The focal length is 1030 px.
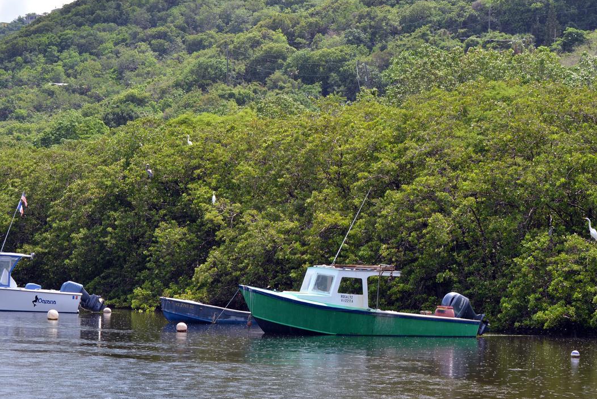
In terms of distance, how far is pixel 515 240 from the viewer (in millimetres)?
50136

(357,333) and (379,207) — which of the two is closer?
(357,333)

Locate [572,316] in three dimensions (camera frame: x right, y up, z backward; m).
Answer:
(12.34, -5.29, -46.12)

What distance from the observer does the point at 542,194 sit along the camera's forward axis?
159 feet

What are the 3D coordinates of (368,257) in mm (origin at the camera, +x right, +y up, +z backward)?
(3617, -3027, -53646)

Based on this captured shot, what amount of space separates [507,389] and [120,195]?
49.7 metres

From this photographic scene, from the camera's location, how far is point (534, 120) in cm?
5100

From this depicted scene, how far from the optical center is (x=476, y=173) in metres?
50.8

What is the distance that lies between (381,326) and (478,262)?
8.73 metres

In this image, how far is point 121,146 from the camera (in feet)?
254

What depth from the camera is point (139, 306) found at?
68.7 metres

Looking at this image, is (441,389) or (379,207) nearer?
(441,389)

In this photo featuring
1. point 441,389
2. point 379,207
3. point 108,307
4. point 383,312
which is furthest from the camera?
point 108,307

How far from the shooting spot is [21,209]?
64.1 metres

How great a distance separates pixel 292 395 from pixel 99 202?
49.7 m

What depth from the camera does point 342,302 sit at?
45.6 metres

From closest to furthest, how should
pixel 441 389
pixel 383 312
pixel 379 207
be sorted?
pixel 441 389 < pixel 383 312 < pixel 379 207

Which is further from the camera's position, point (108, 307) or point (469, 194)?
point (108, 307)

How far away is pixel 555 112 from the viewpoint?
5185 cm

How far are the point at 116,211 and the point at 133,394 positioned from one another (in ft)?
159

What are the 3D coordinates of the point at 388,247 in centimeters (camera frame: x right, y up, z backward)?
(460, -245, -5264)

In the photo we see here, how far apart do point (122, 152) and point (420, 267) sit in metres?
32.0

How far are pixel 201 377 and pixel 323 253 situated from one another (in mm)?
26639
